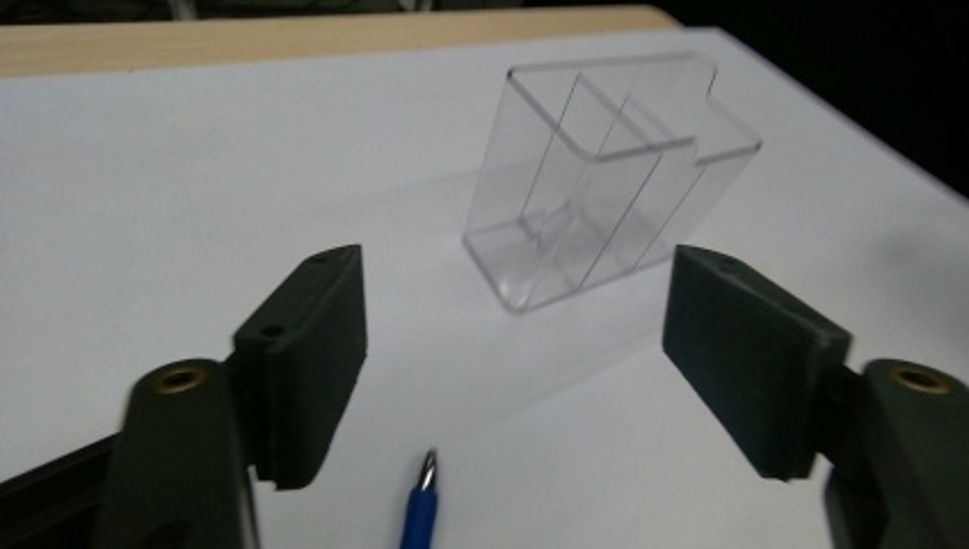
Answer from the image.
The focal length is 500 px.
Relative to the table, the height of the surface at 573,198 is 83 mm.
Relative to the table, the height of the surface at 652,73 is 93 mm.
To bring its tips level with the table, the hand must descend 114 mm.
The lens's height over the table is 202 mm.
